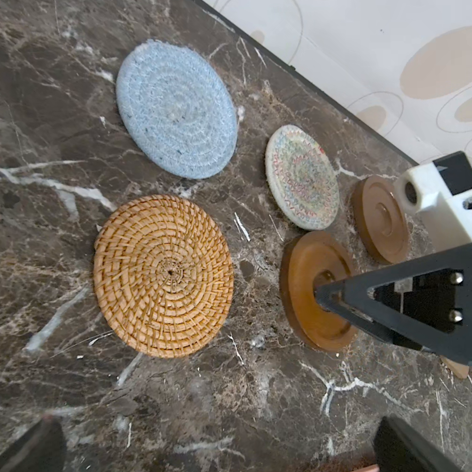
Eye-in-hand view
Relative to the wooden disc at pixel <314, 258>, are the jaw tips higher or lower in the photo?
lower
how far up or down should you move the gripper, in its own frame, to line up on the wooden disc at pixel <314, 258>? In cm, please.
5.1 down
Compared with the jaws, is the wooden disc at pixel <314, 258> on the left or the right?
right
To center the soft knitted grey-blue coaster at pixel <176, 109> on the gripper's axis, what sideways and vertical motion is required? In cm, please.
3.2 left, 7.3 up
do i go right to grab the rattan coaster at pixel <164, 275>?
no
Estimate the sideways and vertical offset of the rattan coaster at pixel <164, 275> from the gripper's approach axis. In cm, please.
3.7 left, 2.0 down
